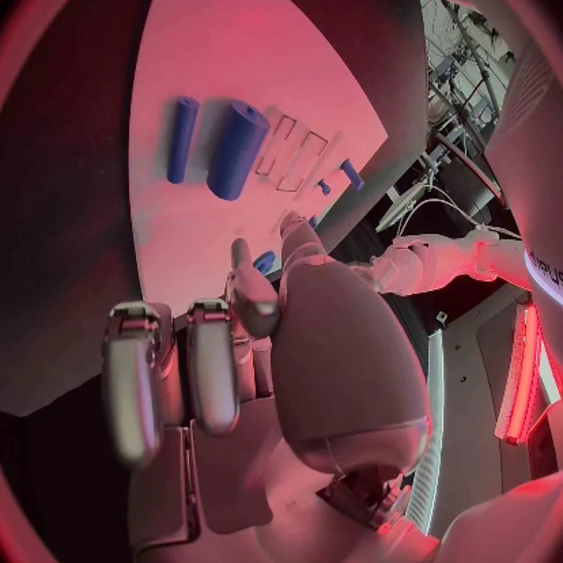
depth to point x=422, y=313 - 247.0cm
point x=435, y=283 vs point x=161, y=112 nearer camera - Point x=161, y=112
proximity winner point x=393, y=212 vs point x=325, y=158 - Point x=325, y=158
